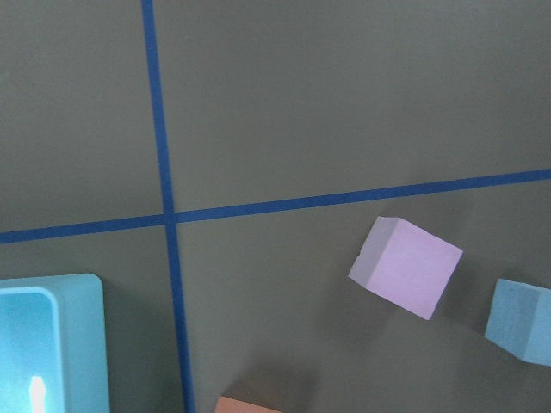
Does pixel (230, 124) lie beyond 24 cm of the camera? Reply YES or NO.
YES
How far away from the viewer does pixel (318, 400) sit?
around 38.1 cm
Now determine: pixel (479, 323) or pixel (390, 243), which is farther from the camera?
pixel (479, 323)
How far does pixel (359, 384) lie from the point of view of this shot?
around 38.3 cm
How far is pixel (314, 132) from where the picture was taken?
around 37.4 cm
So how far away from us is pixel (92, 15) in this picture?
around 36.0 cm
